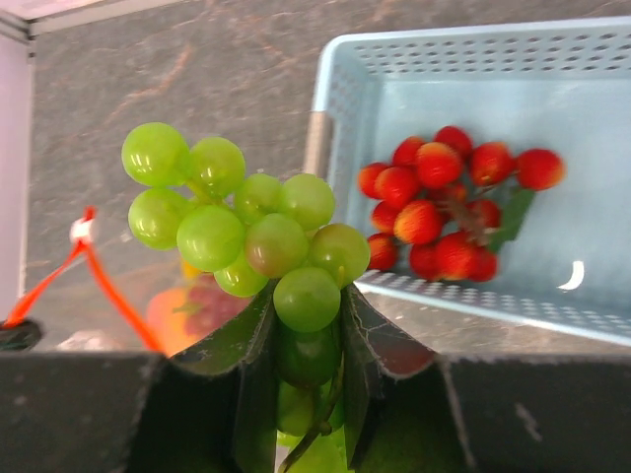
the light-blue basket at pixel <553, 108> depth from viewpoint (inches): 13.0
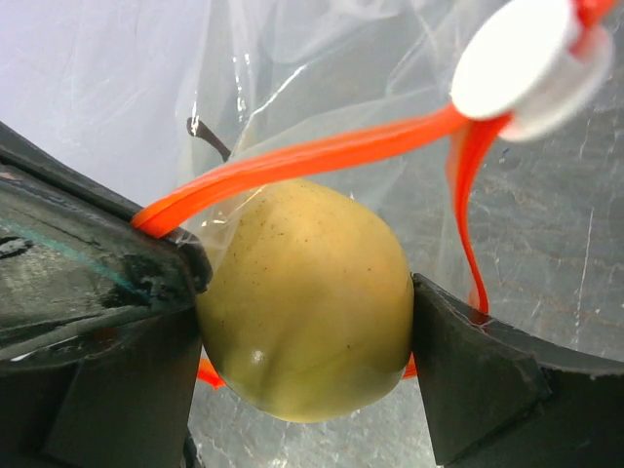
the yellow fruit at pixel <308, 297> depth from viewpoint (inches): 4.1
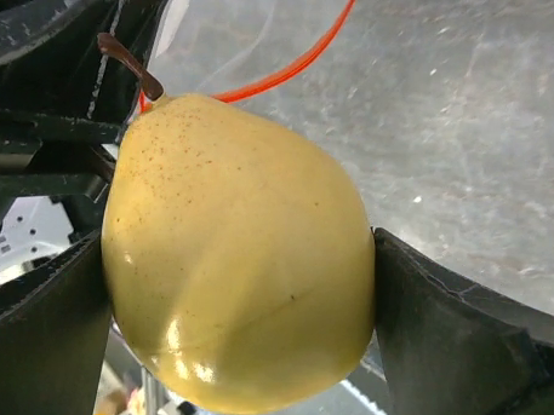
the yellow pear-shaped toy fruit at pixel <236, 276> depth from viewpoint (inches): 4.1
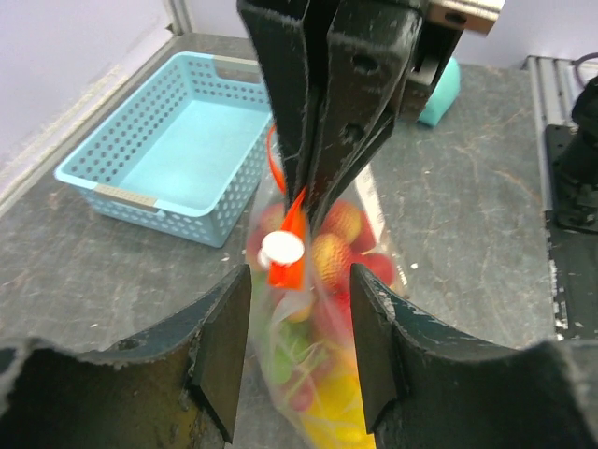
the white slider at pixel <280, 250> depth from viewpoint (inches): 5.4
